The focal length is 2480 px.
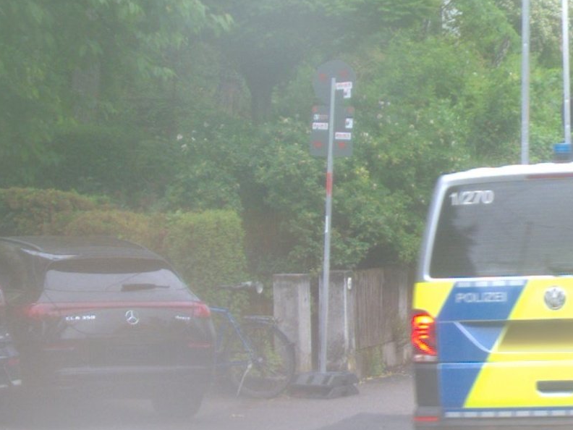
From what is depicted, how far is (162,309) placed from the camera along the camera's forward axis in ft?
63.2

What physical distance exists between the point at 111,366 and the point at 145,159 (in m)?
9.22

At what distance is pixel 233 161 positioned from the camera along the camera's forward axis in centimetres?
2574

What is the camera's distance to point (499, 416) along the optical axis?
546 inches

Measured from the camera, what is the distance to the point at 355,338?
24710 millimetres

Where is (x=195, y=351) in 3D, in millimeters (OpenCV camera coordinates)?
(-705, 1055, 19345)

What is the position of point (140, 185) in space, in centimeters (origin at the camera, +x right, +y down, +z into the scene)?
(-164, -33, 2808)

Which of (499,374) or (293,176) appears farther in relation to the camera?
(293,176)

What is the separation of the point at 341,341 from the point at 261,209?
2816mm

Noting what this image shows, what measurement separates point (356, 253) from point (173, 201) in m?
3.23

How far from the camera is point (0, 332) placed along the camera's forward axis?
58.1 ft

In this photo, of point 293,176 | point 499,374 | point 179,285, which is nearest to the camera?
point 499,374

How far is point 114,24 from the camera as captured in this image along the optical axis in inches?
622

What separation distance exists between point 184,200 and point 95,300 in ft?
20.3

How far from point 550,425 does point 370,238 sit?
40.1 ft

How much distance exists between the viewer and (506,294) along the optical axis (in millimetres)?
13866

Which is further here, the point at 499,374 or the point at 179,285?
the point at 179,285

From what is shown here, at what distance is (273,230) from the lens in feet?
86.6

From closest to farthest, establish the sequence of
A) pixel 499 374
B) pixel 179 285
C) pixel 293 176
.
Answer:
pixel 499 374 < pixel 179 285 < pixel 293 176

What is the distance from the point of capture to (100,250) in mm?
19636

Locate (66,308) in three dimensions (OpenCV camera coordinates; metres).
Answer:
(-1.68, 0.72, 19.10)

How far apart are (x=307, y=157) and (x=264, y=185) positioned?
1166mm
